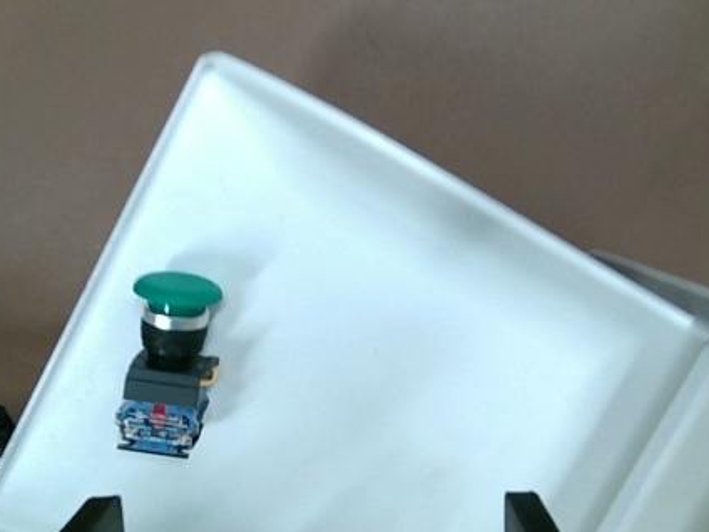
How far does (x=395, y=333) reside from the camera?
29.7cm

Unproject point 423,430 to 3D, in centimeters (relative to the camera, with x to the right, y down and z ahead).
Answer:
(3.3, 7.8, 30.7)

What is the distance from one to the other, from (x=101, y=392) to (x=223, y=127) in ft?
0.414

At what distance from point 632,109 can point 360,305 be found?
8.26 inches

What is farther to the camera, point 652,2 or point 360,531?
point 652,2

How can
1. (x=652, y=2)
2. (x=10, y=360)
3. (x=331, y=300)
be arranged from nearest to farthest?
(x=331, y=300)
(x=652, y=2)
(x=10, y=360)

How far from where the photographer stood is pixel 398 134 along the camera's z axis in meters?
0.383

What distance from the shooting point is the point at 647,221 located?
387mm

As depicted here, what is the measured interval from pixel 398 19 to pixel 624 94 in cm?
13.8

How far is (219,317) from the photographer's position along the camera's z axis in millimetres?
285

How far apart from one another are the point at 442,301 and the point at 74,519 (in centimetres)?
19.2

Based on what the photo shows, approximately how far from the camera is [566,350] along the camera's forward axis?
304 millimetres

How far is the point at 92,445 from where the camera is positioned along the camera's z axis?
28.3 cm

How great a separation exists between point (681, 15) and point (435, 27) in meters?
0.139

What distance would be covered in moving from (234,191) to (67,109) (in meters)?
0.175

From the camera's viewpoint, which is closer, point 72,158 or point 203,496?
point 203,496

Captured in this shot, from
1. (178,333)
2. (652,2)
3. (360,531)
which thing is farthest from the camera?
(652,2)

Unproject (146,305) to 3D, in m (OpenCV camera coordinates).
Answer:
(-0.086, 0.016, 0.267)

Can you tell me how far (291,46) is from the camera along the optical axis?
0.375m

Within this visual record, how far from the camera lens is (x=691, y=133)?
1.232 ft

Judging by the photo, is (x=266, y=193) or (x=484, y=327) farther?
(x=484, y=327)

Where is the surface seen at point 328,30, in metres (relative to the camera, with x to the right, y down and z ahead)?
(-0.015, -0.135, 0.373)

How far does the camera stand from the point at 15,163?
39.2 cm
